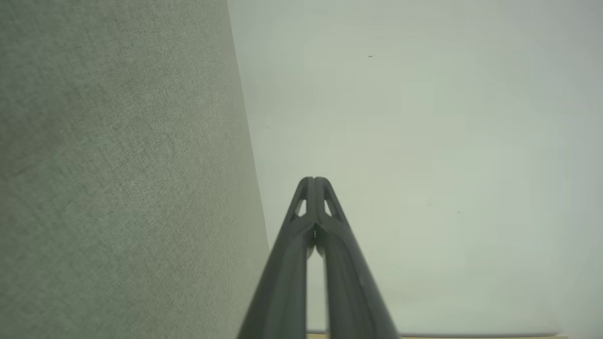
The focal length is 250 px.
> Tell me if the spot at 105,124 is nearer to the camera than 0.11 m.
no
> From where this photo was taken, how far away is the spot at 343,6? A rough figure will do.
It's 0.44 m away.
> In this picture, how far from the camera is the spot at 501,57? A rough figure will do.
0.45 m, roughly.
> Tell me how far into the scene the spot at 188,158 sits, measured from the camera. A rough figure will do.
Somewhere near 0.24 m.
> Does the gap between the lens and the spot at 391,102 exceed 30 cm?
yes
